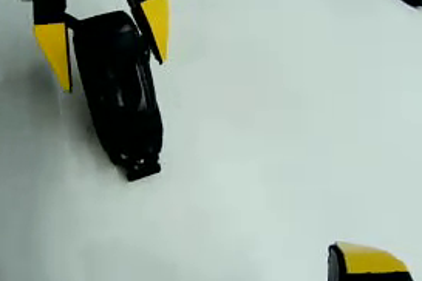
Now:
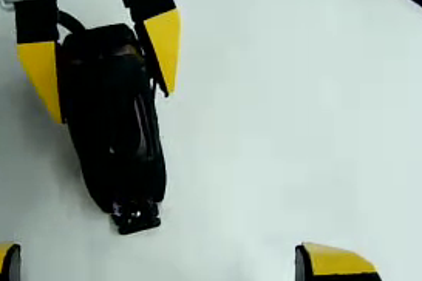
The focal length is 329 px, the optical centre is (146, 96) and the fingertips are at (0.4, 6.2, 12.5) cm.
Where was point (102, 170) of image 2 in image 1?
[110, 125]
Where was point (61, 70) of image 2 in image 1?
[75, 45]
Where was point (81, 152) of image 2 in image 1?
[92, 109]
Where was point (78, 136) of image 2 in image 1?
[90, 96]
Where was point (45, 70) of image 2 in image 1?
[58, 46]
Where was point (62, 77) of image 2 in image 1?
[77, 51]
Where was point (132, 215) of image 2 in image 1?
[137, 162]
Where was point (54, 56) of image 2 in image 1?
[66, 34]
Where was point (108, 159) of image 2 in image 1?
[116, 114]
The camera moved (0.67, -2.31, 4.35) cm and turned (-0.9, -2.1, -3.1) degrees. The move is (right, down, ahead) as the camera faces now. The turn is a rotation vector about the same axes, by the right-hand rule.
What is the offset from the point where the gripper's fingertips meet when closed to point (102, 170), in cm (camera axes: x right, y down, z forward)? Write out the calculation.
Same point in image 1: (110, 125)
Lens distortion: small
Without the rotation = (110, 125) rotated by (0.9, 2.1, 3.1) degrees = (121, 118)
Disparity in y = 118 − 170 = -52 px
Pixels from centre = 118 − 96 = 22 px
Depth = (focal length × move down − pixels from centre × move ahead) / disparity = (329 × (-2.31) − 22 × 4.35) / (-52) = (-759.99 − 95.7) / (-52) = -855.69 / (-52) = 16.5 cm
Right of the camera = (x − centre x) × depth / focal length = (102 − 146) × 16.5 / 329 = -2.2 cm
Down from the camera = (y − centre y) × depth / focal length = (170 − 96) × 16.5 / 329 = 3.7 cm
From the fingertips = (right, down, depth) − fingertips = (-2.2, 3.7, 16.5) − (0.4, 6.2, 12.5) = (-2.6, -2.5, 4.0) cm
Between the fingers? no
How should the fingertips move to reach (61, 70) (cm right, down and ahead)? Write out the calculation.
Same point in image 1: (75, 45)
Lens distortion: small
Without the rotation = (75, 45) rotated by (0.9, 2.1, 3.1) degrees = (90, 37)
Disparity in y = 37 − 70 = -33 px
Pixels from centre = 37 − 96 = -59 px
Depth = (focal length × move down − pixels from centre × move ahead) / disparity = (329 × (-2.31) − (-59) × 4.35) / (-33) = (-759.99 − (-256.65)) / (-33) = -503.34 / (-33) = 15.3 cm
Right of the camera ≈ -4.1 cm
Down from the camera ≈ -1.2 cm
From the fingertips = (right, down, depth) − fingertips = (-4.1, -1.2, 15.3) − (0.4, 6.2, 12.5) = (-4.5, -7.4, 2.8) cm
Between the fingers? no
